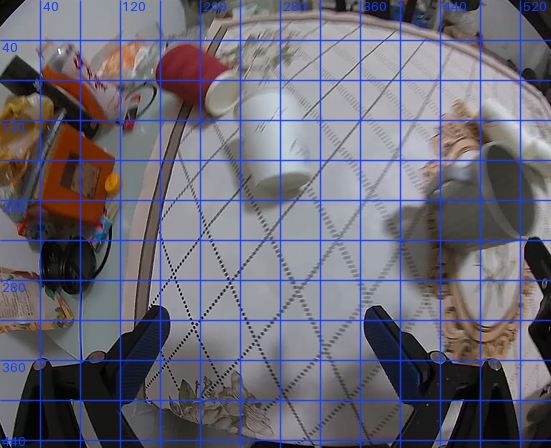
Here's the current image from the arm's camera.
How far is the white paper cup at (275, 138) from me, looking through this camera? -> It's roughly 19.8 cm from the lens.
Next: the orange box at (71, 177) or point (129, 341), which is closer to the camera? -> That would be point (129, 341).
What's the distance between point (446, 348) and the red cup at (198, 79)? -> I get 41.1 cm.
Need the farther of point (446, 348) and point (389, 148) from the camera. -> I'd go with point (389, 148).
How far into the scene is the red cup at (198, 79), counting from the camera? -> It's about 23.2 cm away.
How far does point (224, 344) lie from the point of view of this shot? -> 21.2 cm from the camera.
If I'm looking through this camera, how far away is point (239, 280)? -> 22.7 cm or so.
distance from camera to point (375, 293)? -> About 20.5 cm from the camera.
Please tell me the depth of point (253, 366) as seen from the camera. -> Roughly 20.2 cm.
